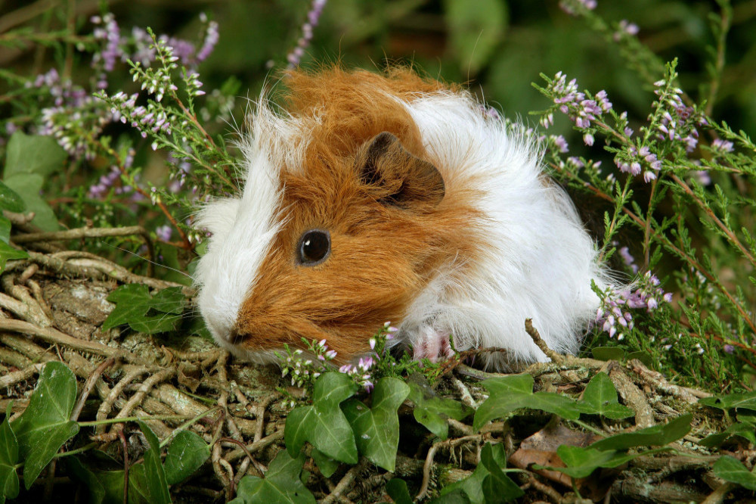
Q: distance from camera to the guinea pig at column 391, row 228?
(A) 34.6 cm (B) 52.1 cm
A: A
